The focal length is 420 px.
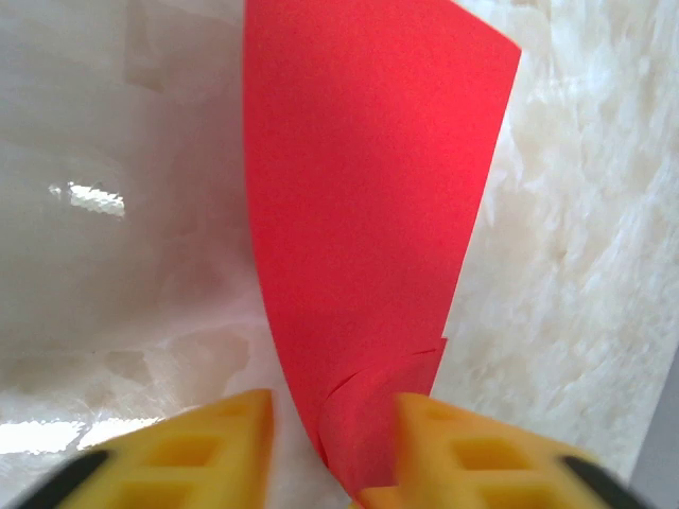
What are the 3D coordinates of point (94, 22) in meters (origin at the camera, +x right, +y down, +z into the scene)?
(-0.049, -0.048, 0.085)

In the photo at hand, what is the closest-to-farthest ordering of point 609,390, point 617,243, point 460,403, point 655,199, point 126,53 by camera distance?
point 126,53 < point 460,403 < point 617,243 < point 655,199 < point 609,390

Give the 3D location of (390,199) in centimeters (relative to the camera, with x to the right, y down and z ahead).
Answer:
(1.6, -1.6, 11.8)

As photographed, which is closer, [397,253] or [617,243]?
[397,253]

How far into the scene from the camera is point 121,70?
0.089 m

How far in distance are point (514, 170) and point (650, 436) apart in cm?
51.9

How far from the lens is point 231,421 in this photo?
0.244 ft

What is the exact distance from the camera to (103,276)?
9.7 centimetres

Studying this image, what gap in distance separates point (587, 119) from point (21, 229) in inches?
10.04

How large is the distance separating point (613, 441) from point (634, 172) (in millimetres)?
283

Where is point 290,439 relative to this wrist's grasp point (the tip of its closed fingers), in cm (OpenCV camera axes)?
(-1.6, 2.9, 5.2)

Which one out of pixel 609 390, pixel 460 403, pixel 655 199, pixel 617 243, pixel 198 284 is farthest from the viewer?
pixel 609 390

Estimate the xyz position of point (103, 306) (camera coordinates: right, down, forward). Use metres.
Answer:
(-0.054, 0.012, 0.099)

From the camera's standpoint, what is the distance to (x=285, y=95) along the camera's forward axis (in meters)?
0.096

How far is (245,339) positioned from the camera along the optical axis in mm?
125

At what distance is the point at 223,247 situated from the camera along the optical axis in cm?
11.3

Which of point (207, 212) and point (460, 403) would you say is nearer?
point (207, 212)

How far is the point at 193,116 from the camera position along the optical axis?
0.330ft

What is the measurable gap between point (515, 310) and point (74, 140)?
0.692ft

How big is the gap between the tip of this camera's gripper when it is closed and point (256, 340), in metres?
0.042

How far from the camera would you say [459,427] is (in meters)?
0.072

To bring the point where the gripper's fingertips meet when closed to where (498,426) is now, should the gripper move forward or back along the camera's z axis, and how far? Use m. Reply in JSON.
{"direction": "back", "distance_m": 0.020}

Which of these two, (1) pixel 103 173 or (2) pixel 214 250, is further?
(2) pixel 214 250

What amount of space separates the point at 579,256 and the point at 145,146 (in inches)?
10.14

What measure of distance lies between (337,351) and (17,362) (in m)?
0.078

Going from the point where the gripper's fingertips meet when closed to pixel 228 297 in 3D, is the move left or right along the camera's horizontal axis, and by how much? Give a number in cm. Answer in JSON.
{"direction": "left", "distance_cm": 3.0}

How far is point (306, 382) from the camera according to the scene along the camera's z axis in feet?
0.392
